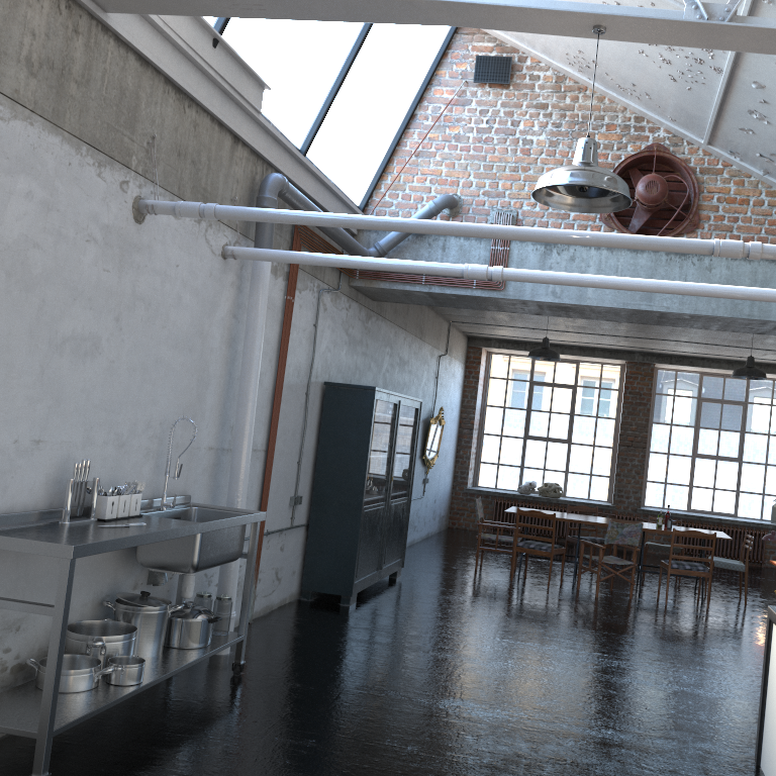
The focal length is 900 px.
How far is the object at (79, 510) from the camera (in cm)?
513.9
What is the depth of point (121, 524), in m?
5.148
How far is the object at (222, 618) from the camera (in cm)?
642.8
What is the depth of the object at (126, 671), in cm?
511.8
